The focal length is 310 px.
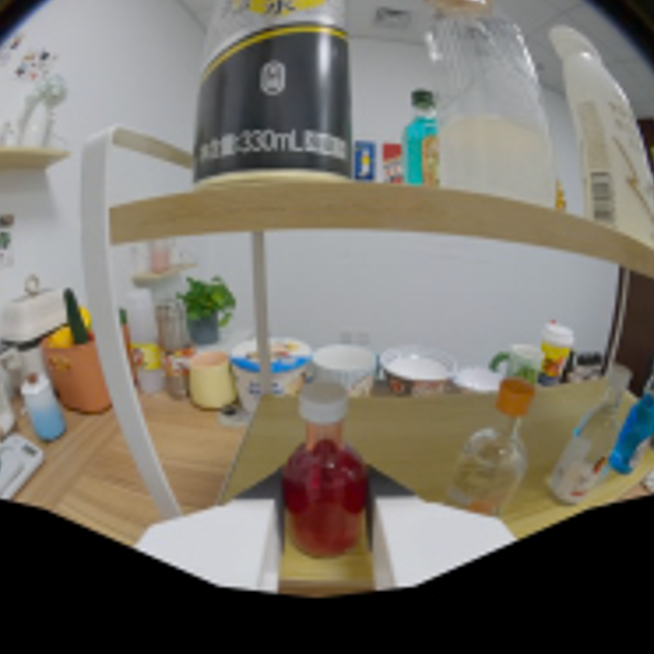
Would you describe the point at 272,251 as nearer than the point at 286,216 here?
No

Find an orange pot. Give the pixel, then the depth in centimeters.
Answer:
[79, 374], 42.3 centimeters

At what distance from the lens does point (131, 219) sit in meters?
0.064

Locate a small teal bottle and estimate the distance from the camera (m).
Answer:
[423,138], 0.170 m

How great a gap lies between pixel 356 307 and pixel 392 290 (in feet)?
0.833

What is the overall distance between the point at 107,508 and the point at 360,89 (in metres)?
2.237

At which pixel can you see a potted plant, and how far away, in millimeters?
[205,304], 1244 millimeters

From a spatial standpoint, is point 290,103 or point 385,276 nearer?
point 290,103

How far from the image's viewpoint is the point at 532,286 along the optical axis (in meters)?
1.895

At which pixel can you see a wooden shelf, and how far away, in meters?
(451, 216), 0.064 meters

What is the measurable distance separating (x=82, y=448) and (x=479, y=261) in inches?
85.72

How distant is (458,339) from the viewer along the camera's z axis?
202.8 centimetres

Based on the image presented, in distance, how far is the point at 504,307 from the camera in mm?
1950

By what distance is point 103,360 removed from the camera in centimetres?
7.4

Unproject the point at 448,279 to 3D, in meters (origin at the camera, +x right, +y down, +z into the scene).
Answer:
(0.800, -0.309, 1.900)

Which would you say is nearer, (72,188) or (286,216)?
(286,216)

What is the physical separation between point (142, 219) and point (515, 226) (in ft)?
0.310

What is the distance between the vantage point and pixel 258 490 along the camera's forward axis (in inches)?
4.14

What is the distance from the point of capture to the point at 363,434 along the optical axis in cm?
24.1

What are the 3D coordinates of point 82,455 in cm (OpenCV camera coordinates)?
(-40.1, 21.6, 34.9)

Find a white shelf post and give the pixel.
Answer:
(107,332)

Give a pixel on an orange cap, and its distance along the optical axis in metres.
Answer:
(515, 395), 0.111 metres

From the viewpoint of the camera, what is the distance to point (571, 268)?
1.836 metres
